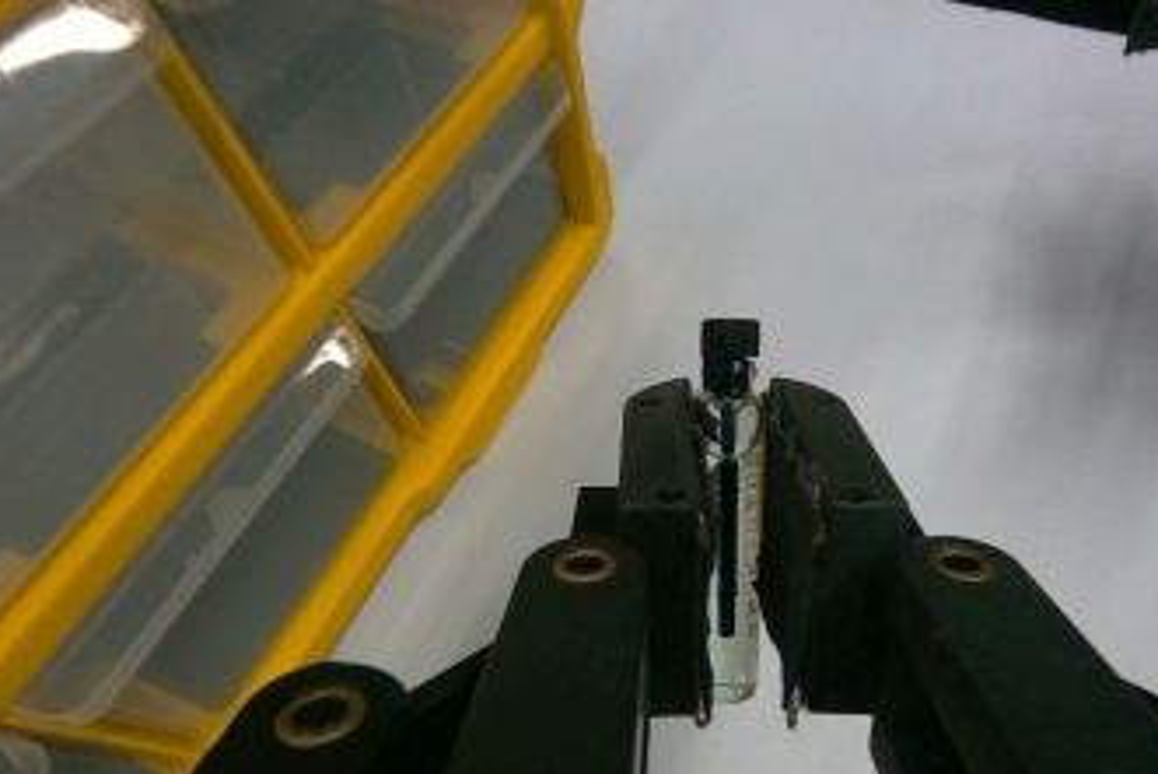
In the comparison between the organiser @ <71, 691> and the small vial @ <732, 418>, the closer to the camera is the small vial.
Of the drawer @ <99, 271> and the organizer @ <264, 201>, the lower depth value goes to the drawer.
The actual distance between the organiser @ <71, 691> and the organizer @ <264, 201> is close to 12 cm.
